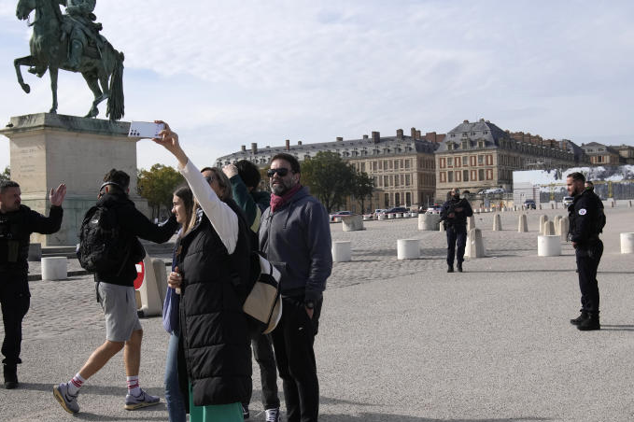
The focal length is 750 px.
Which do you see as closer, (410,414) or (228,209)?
(228,209)

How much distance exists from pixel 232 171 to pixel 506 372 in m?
3.16

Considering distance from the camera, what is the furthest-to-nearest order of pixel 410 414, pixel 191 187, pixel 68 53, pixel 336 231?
pixel 336 231, pixel 68 53, pixel 410 414, pixel 191 187

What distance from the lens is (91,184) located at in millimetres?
23992

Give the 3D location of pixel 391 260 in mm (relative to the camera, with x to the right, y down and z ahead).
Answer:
(2057, 1355, 20654)

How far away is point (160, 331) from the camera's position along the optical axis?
30.0 ft

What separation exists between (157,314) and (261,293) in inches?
277

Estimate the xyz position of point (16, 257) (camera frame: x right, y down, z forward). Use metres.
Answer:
(-2.65, 0.41, 6.59)

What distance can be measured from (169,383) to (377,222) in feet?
194

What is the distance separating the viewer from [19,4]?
2131 cm

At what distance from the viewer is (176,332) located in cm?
423

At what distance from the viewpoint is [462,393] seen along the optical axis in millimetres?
5825

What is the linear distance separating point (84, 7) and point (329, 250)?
21342 millimetres

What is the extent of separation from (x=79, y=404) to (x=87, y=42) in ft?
63.8

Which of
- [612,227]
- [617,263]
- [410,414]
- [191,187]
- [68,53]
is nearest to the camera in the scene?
[191,187]

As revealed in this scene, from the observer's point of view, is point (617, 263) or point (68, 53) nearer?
point (617, 263)

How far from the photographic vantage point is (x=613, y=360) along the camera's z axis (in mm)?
6781

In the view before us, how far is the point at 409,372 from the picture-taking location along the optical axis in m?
6.55

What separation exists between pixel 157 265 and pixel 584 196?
5.82 m

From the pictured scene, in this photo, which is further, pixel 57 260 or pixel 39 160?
pixel 39 160

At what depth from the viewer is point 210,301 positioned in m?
3.71

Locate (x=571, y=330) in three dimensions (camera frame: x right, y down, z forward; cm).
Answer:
(285, 134, 837)

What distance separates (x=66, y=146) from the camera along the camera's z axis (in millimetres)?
23224
